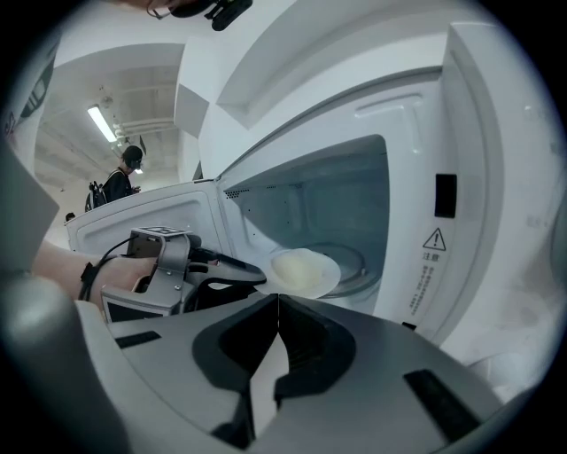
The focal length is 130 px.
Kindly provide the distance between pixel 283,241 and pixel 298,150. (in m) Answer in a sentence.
The vector from pixel 283,241 to pixel 298,150 has a length of 0.305 m.
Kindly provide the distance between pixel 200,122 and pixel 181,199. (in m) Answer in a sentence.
The vector from pixel 200,122 to pixel 181,199 has a length of 0.775 m.
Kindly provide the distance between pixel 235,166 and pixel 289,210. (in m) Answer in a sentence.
The vector from pixel 235,166 to pixel 289,210 has a length of 0.231 m.
